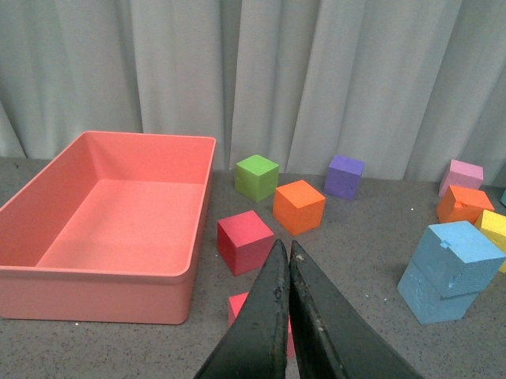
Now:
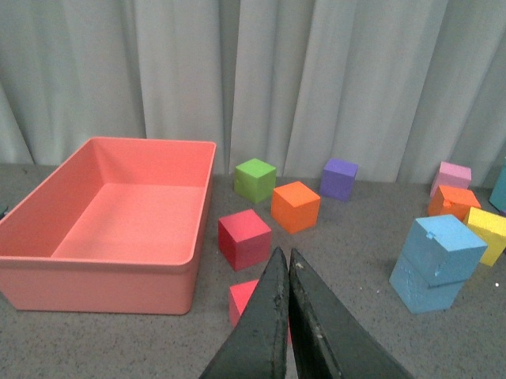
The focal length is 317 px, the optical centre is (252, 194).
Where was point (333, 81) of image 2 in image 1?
[340, 74]
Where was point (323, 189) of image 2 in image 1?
[328, 188]
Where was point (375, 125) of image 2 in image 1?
[383, 120]
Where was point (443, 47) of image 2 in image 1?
[459, 38]
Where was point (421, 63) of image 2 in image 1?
[435, 55]
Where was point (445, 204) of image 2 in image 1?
[456, 206]
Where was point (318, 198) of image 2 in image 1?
[323, 198]
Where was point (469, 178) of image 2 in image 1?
[481, 178]
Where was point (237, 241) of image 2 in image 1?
[237, 245]
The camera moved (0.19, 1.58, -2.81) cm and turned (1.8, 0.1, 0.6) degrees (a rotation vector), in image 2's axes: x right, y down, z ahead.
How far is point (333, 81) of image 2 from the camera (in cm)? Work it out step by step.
Match in image 1: (340, 74)
Lens distortion: small
Without the rotation = (340, 74) rotated by (-1.8, -0.1, -0.6) degrees = (337, 84)
Parallax in x = 337 − 333 = 4 px, too small to triangulate
Depth ≈ 60.4 cm
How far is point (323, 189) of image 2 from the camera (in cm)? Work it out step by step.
Match in image 1: (328, 188)
Lens distortion: small
Without the rotation = (328, 188) rotated by (-1.8, -0.1, -0.6) degrees = (327, 197)
Parallax in y = 197 − 189 = 8 px, too small to triangulate
Depth ≈ 67.1 cm
